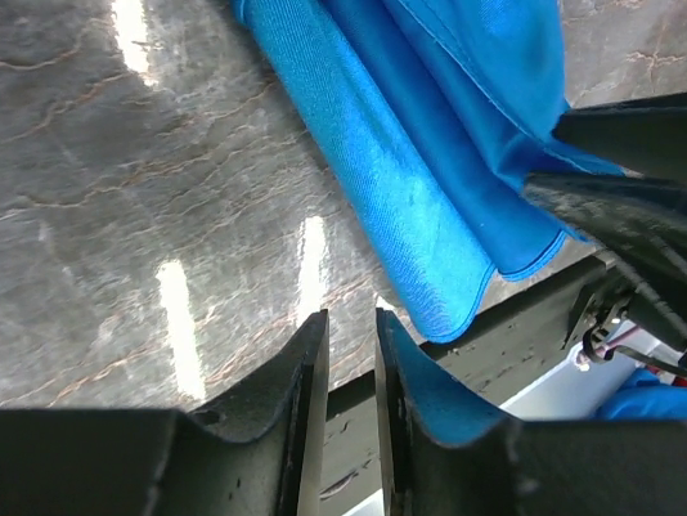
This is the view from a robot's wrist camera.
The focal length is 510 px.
How far back from the lens is the spot at pixel (x=677, y=479) (mm)? No need to be exact. -> 31 millimeters.
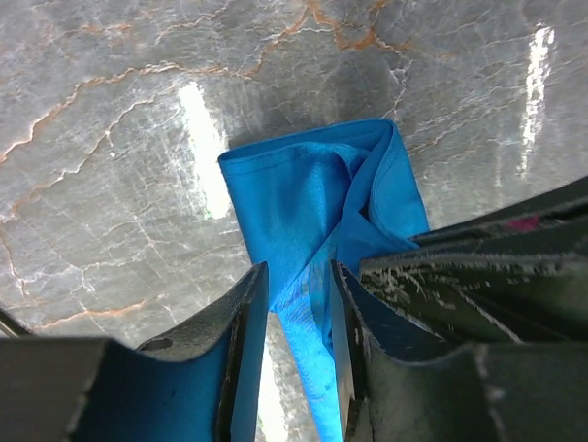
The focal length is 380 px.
How far back from the lens is the spot at pixel (x=133, y=49) (mm)? No need to be exact. -> 155 millimeters.
